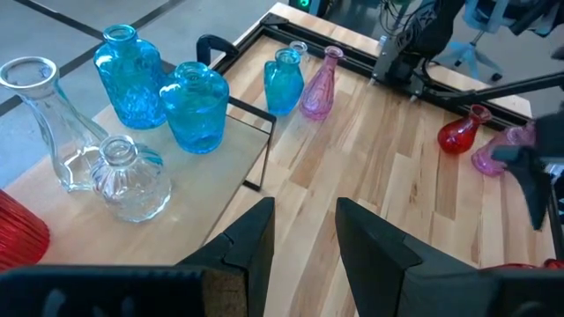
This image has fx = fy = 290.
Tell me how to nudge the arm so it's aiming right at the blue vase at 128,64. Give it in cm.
left by 16.6 cm / up by 4.9 cm
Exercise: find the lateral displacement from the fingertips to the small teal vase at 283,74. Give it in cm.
left by 1.3 cm
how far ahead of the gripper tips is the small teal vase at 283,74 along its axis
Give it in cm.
44.2 cm
